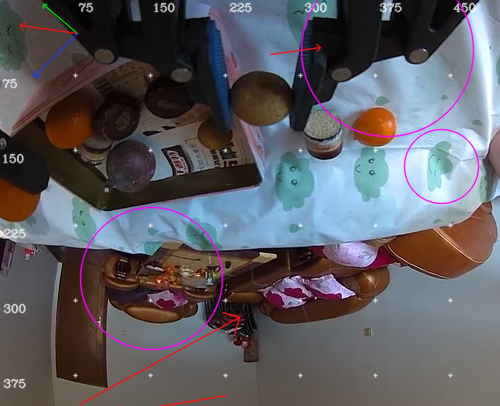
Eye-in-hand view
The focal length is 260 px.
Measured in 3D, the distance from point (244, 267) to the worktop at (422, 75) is one hundred eighty-four centimetres.
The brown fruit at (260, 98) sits ten centimetres from the camera.
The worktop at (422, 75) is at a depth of sixteen centimetres.
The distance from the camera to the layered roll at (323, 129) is twenty centimetres.
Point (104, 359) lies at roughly three hundred twelve centimetres from the camera.
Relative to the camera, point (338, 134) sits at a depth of twenty centimetres.
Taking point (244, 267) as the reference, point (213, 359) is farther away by one hundred ninety-seven centimetres.
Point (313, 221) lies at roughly twenty-nine centimetres from the camera.
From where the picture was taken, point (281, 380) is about three hundred forty-one centimetres away.
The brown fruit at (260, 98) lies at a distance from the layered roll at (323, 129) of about twelve centimetres.
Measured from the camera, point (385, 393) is one hundred ninety centimetres away.
